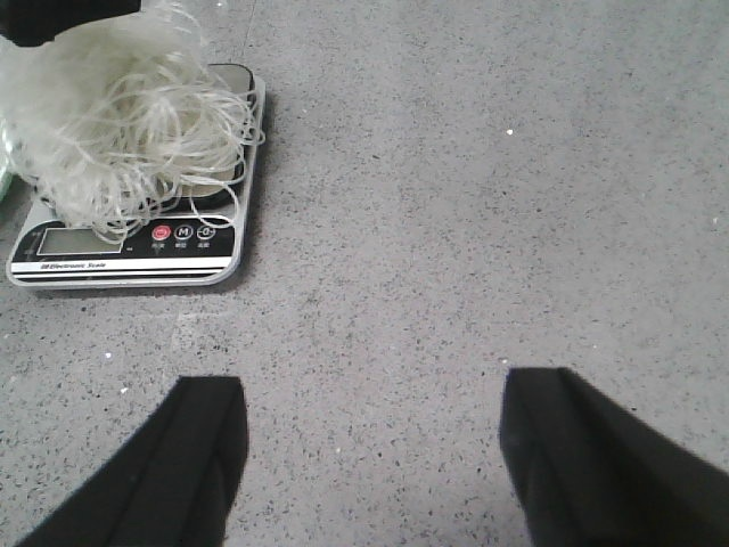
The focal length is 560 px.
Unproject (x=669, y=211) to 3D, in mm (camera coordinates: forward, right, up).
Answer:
(388, 211, 34)

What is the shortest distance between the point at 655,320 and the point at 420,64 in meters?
0.290

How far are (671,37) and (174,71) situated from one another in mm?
428

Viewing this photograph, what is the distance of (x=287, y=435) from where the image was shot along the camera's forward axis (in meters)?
0.307

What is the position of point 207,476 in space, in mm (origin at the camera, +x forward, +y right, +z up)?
(83, -23, -32)

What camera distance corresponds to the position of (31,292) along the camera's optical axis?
0.370 metres

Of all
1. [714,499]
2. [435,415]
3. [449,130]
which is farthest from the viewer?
[449,130]

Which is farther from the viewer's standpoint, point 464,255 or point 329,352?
point 464,255

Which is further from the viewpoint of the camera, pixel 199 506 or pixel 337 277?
pixel 337 277

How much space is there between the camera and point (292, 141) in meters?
0.444

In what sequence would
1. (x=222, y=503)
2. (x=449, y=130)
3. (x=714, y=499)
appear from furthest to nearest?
(x=449, y=130) → (x=222, y=503) → (x=714, y=499)

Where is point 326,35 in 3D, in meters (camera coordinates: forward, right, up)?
(0.529, -0.032, 0.210)

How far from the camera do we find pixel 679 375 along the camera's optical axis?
31.9cm

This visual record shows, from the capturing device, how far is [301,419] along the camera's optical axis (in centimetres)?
31.2

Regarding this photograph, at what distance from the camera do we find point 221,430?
9.2cm

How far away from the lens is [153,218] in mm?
372

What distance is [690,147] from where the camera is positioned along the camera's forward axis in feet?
1.388

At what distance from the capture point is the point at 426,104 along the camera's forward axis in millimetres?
465

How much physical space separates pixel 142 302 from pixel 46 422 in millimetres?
86

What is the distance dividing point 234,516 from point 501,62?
1.356 feet

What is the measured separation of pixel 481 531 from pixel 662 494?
0.749 ft

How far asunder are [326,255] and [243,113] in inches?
4.99

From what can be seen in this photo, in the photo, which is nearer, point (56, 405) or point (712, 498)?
point (712, 498)
